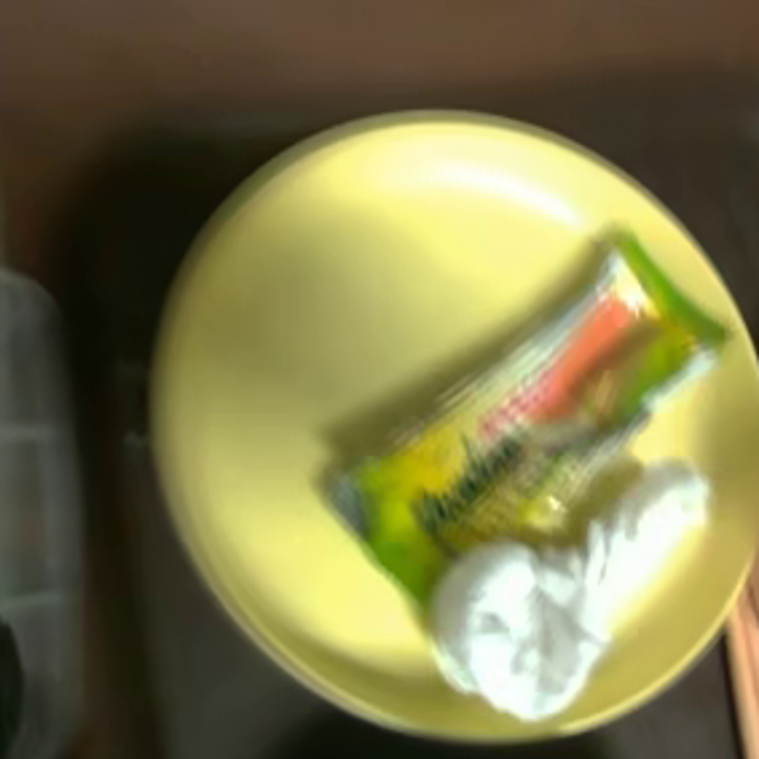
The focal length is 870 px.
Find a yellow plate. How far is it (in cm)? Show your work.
Location: (395, 242)
Opposite edges: (461, 113), (461, 738)
Size in pixels = 738 − 113 = 625 px
Actual size ≈ 18.6 cm
Depth = focal length × actual size / size in pixels = 870 × 18.6 / 625 = 25.9 cm
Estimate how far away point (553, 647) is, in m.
0.225
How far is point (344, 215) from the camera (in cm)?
27.8
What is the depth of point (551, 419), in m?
0.267
